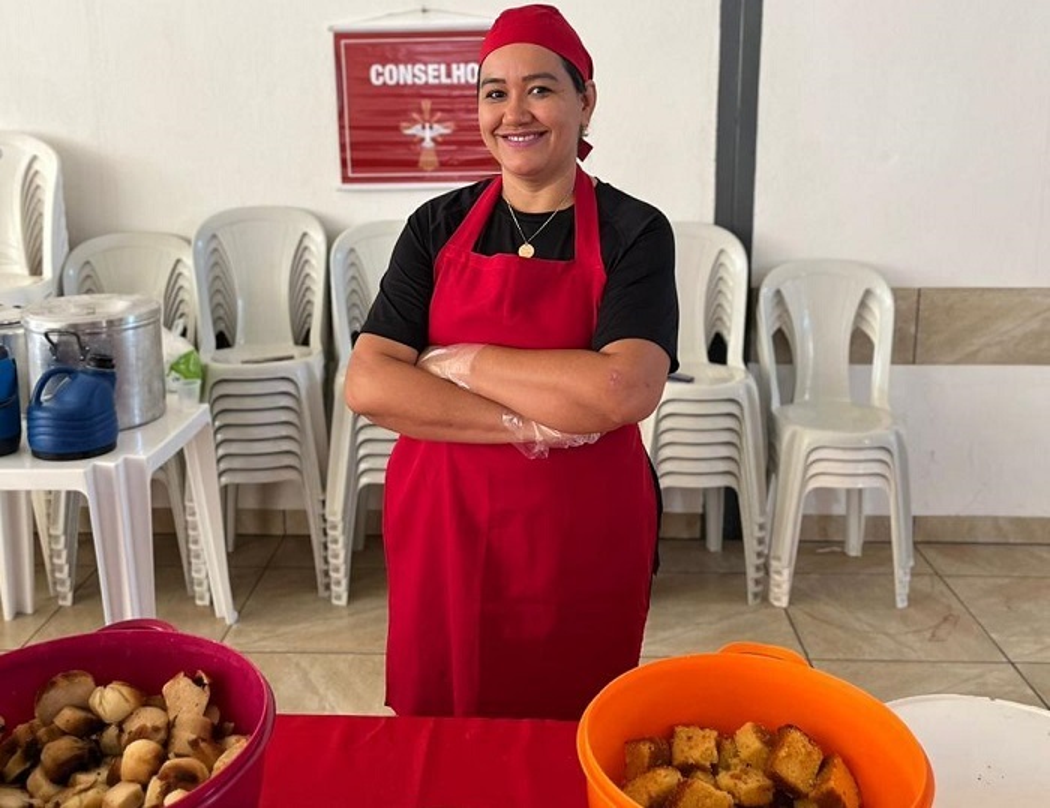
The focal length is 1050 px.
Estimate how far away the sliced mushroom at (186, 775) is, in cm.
88.8
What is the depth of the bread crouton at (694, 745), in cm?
103.4
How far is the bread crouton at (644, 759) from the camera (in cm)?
101.5
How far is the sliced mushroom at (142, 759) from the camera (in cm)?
91.5
